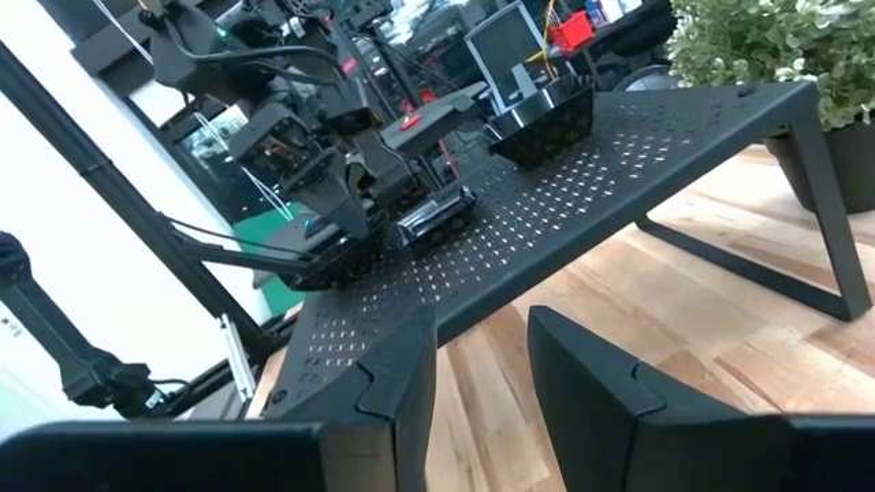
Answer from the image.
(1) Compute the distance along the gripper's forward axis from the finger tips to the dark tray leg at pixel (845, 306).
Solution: 0.14 metres
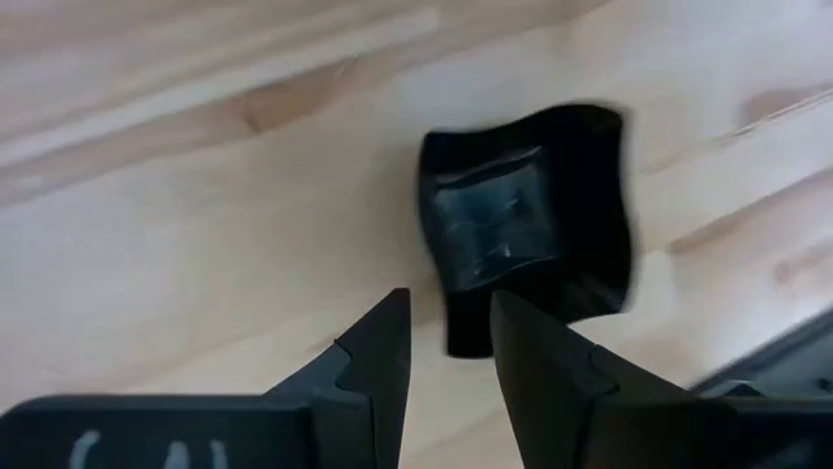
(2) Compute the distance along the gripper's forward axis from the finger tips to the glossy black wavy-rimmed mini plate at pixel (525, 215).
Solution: 0.07 metres
